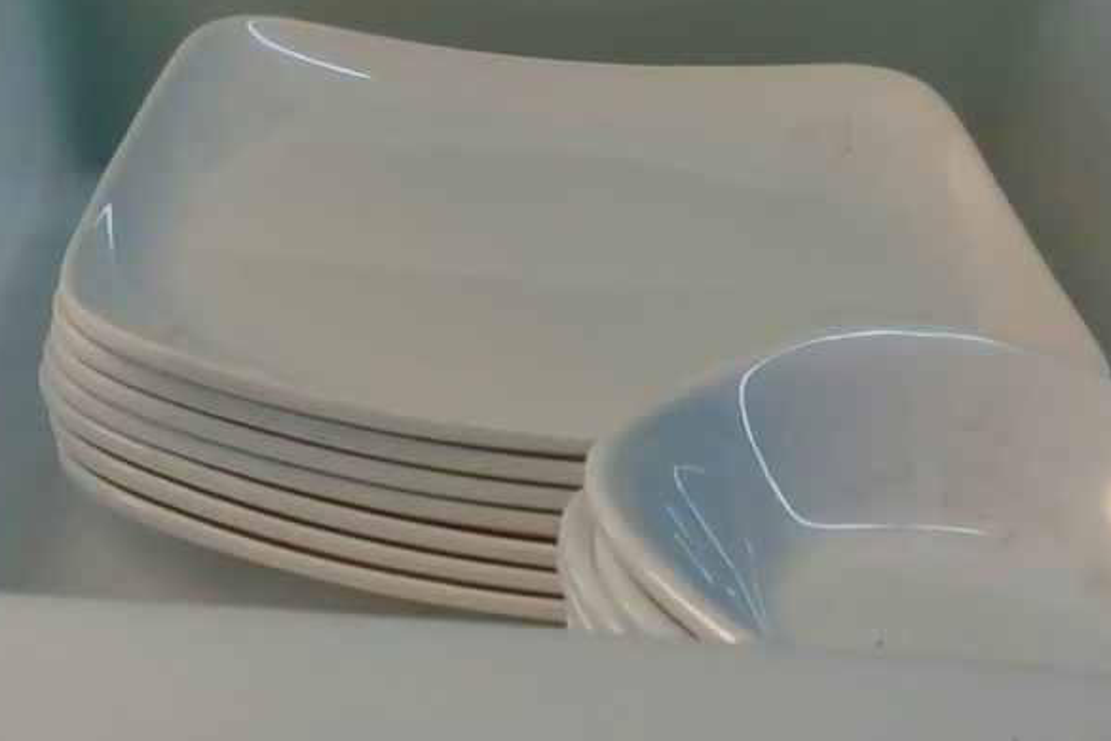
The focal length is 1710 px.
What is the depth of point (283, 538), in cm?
37.0
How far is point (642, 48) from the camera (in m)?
0.566
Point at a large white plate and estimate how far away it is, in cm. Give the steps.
Location: (439, 244)
Endpoints: (90, 210), (1061, 289)
Size in pixels = √((1061 − 90)² + (289 − 210)²) = 974 px
Real size ≈ 25.1 cm
Depth = focal length × real size ÷ size in pixels = 1710 × 25.1 ÷ 974 = 44.1 cm
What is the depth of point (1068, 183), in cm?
53.0
